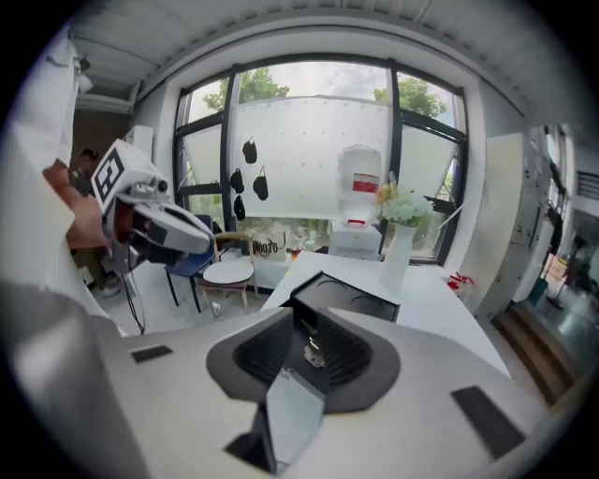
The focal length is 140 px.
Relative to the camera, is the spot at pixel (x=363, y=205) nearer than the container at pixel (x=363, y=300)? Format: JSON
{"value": false}
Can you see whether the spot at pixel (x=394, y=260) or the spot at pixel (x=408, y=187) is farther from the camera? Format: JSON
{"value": "spot at pixel (x=408, y=187)"}
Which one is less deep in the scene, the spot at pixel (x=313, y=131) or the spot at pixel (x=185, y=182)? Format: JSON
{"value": "spot at pixel (x=313, y=131)"}
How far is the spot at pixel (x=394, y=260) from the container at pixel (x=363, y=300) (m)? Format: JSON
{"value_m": 0.2}
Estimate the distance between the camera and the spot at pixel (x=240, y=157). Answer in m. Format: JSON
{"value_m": 1.4}
